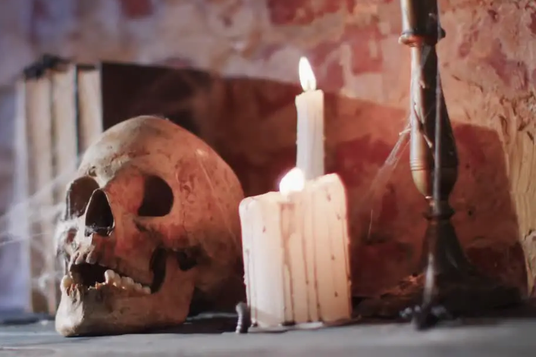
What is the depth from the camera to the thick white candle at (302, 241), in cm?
124.8
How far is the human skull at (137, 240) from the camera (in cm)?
133.8
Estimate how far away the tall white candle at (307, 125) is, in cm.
128.3
